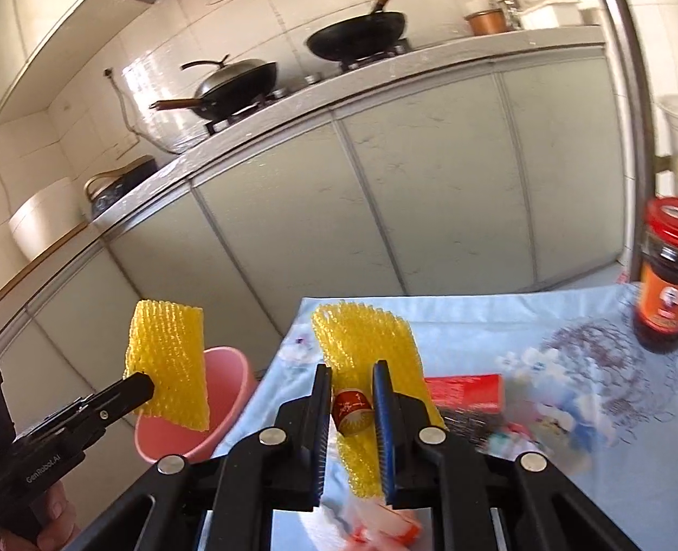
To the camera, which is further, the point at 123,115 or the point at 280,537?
the point at 123,115

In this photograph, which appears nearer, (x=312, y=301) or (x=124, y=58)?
(x=312, y=301)

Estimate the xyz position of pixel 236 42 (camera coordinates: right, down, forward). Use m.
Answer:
(-0.410, -0.916, 1.033)

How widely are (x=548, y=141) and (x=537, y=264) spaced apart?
0.363 metres

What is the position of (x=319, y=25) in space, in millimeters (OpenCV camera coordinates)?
(-82, -946, 1004)

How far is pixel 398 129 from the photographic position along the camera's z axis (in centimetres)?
69.9

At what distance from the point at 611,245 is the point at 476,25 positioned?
35.07 inches

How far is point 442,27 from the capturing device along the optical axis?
0.982 m

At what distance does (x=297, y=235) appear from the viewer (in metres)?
0.841

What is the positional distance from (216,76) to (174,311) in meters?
0.942

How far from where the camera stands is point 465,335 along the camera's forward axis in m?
0.338

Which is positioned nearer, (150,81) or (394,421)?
(394,421)

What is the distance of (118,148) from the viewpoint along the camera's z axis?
123.0 cm

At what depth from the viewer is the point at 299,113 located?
67.4cm

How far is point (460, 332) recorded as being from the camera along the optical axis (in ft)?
1.127

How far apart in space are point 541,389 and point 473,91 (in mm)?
664

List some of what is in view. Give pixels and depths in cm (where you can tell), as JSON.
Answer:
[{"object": "red box", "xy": [462, 390], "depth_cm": 26.4}, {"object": "sauce jar", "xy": [671, 277]}]

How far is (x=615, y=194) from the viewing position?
0.722 meters
